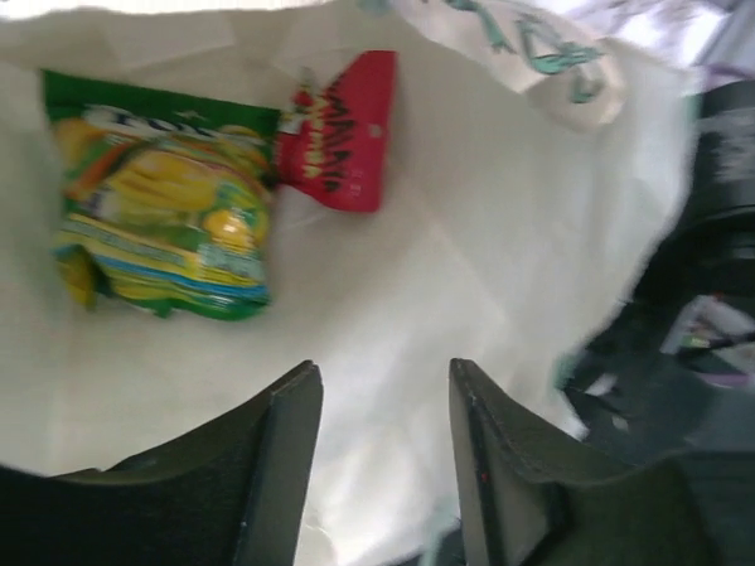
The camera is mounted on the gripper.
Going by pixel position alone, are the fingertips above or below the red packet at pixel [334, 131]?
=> below
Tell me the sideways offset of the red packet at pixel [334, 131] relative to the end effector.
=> left 3.3 cm
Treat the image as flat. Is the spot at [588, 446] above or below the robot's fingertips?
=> below
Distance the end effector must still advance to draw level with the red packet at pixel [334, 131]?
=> 17.4 cm
